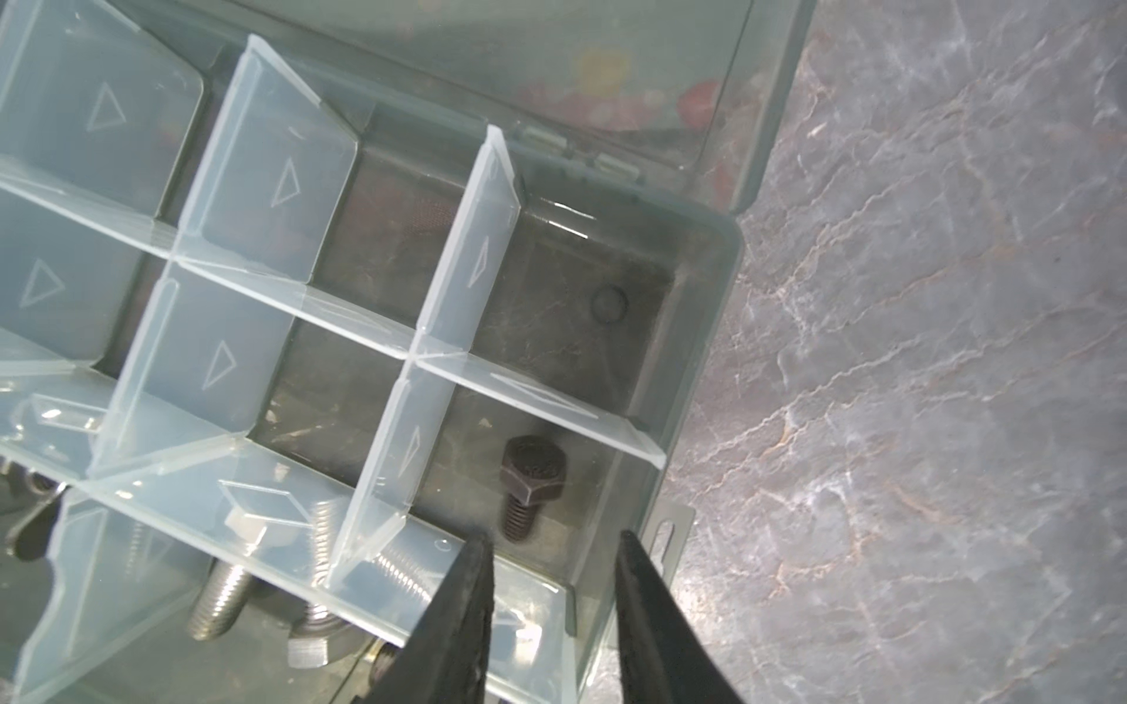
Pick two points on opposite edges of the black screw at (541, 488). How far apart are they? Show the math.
True size ≈ 2.0 cm
Edges: (507, 488), (562, 488)
Size in the image = 562 - 507 = 55 px
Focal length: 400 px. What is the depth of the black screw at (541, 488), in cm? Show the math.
Depth = focal length * true size / size in the image = 400 * 2.0 / 55 = 14.5 cm
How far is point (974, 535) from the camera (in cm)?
15.1
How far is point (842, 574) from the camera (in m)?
0.15
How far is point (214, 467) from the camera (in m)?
0.14
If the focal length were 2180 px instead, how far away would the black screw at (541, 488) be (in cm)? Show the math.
Depth = focal length * true size / size in the image = 2180 * 2.0 / 55 = 79.3 cm
